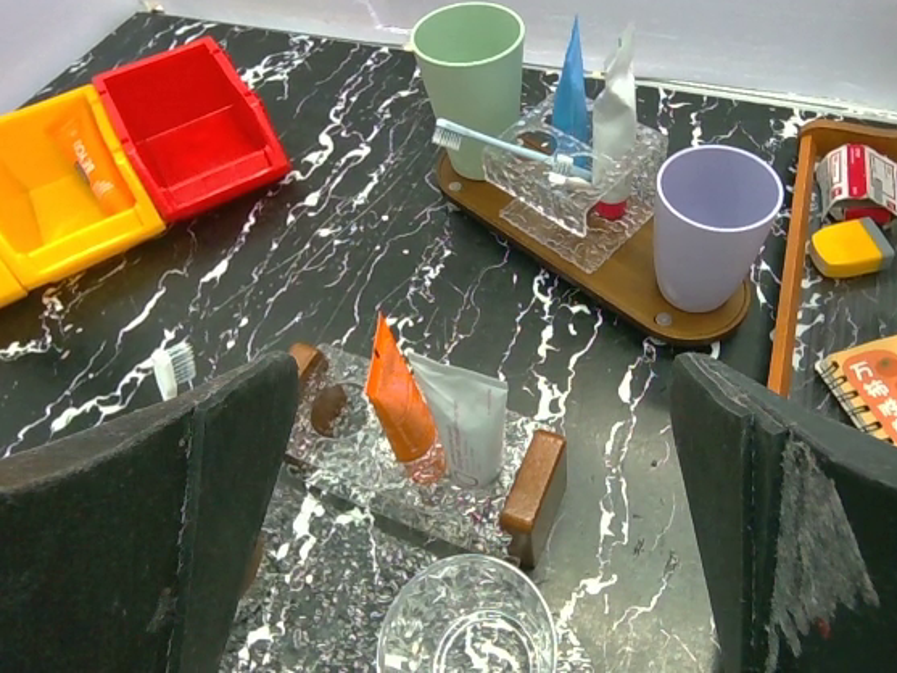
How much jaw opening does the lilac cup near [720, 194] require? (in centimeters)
That'd be about 7.3 centimeters.
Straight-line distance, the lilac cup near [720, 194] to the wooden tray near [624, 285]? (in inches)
About 3.9 inches apart.
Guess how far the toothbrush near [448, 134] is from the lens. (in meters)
Estimated at 0.424 meters.
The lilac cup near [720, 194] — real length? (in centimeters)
Best guess, 11.3 centimeters.
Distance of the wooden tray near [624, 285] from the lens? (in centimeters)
Roughly 48.7 centimeters.
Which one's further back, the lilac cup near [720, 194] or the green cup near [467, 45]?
That would be the green cup.
